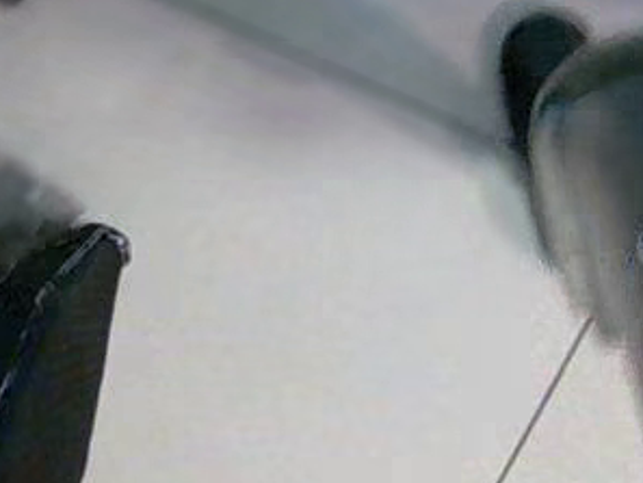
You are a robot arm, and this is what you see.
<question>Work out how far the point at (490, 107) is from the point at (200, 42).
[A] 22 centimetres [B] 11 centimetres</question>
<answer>A</answer>
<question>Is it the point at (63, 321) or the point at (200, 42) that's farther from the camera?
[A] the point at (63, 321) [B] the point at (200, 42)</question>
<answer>B</answer>
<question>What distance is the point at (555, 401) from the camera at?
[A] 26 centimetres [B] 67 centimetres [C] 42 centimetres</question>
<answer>B</answer>
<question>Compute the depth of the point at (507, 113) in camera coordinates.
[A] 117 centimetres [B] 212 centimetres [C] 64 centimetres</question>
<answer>C</answer>
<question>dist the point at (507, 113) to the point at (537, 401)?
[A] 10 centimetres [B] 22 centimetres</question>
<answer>B</answer>
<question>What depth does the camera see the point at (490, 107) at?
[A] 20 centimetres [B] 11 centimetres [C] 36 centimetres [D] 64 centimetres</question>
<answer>D</answer>
